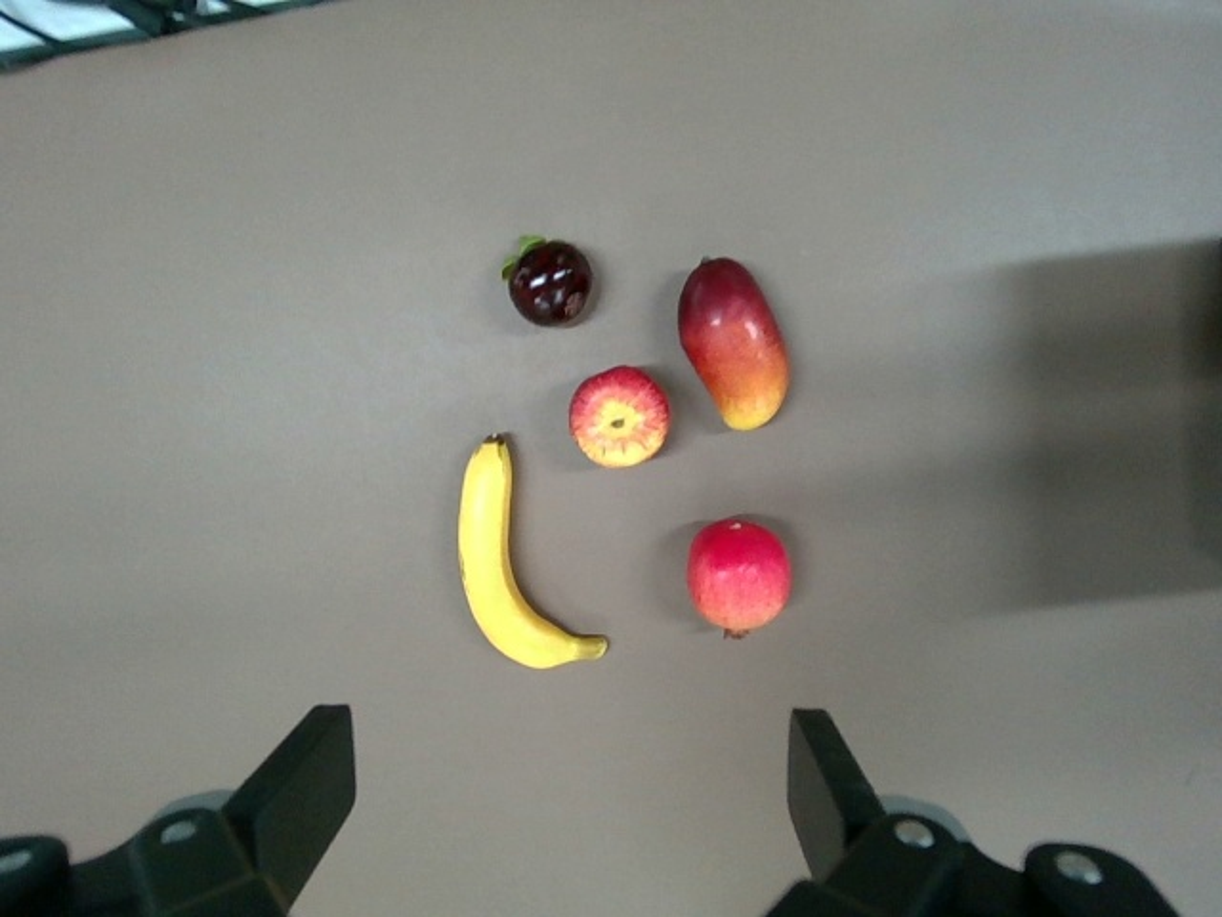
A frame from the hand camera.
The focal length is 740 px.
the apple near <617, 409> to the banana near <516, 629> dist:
7 in
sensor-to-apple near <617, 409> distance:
20 in
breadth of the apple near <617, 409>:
3 in
